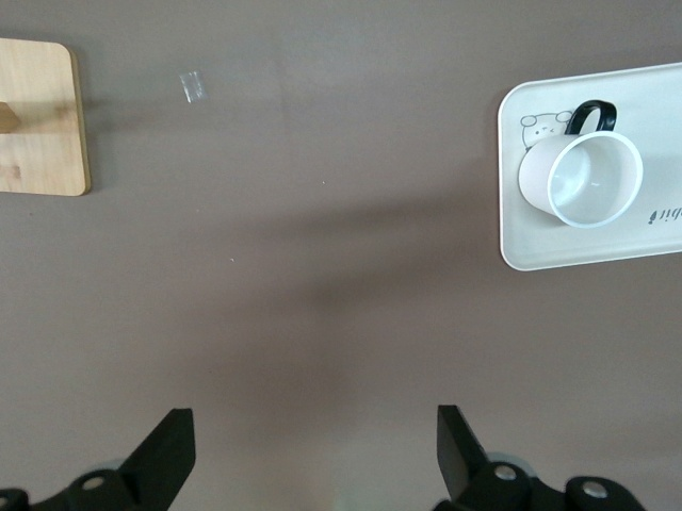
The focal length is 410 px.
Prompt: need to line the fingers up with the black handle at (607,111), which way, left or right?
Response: Right

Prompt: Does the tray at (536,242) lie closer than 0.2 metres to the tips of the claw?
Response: No

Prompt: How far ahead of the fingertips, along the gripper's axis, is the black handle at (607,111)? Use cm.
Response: 25.5 centimetres

